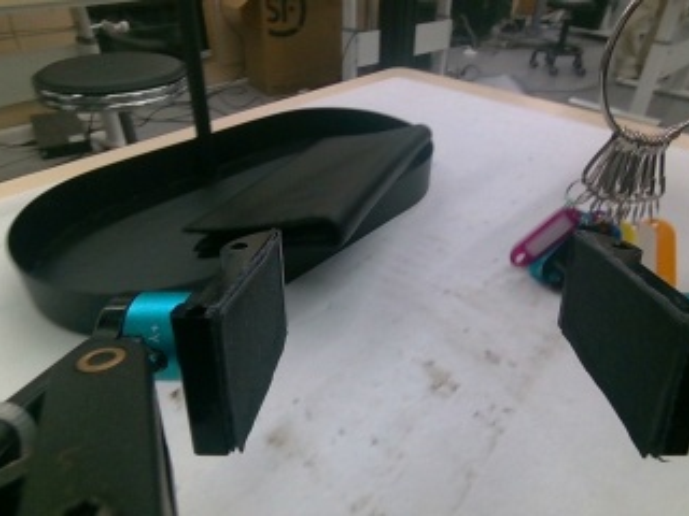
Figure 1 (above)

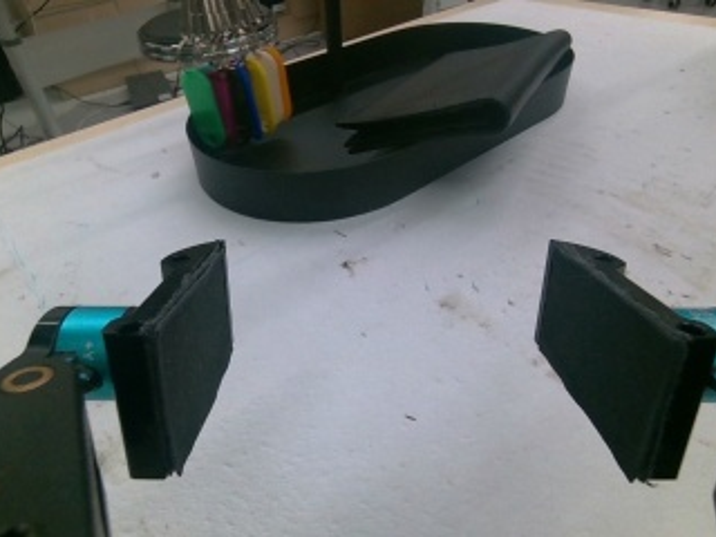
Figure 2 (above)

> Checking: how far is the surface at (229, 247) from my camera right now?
240 mm
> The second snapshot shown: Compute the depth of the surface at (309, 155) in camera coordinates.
308 mm
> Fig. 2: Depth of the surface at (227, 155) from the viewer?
309 mm
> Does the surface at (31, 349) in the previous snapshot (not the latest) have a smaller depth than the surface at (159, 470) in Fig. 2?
No
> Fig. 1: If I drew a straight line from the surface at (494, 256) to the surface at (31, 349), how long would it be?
253 mm
